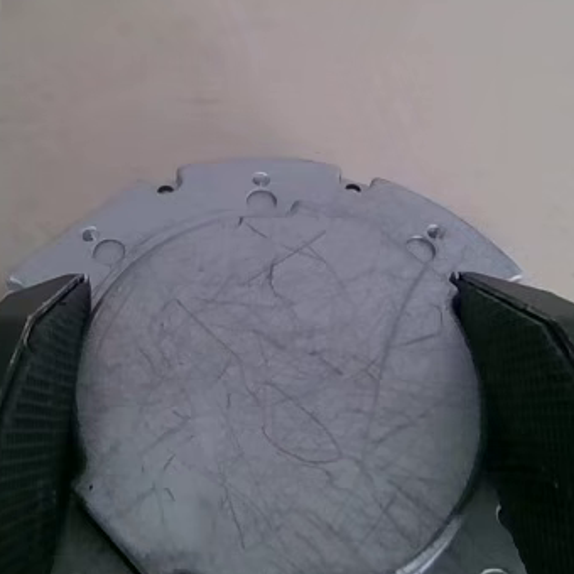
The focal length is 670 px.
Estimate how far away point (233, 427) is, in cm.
8.4
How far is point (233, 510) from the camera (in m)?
0.077
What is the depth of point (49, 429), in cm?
7.6
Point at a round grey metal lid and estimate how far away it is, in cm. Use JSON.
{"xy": [279, 404], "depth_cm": 8.6}
